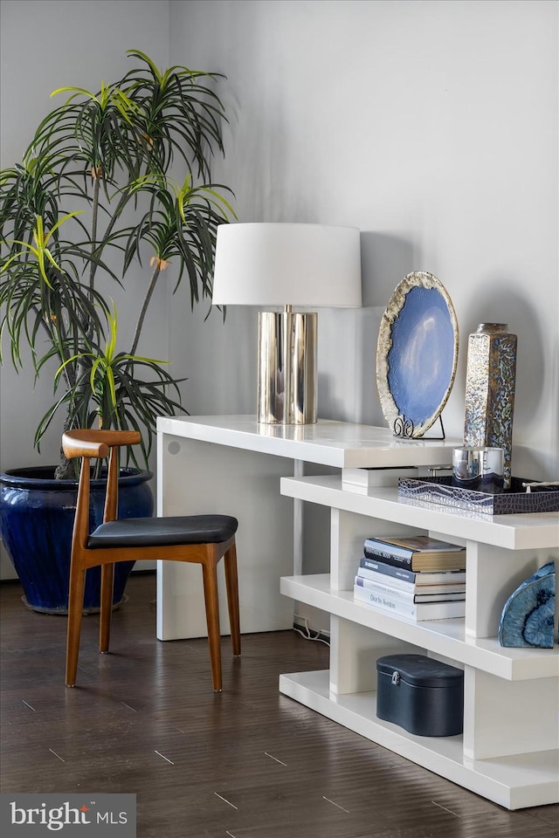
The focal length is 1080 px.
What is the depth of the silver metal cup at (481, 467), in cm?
249.8
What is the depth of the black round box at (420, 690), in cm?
256.4
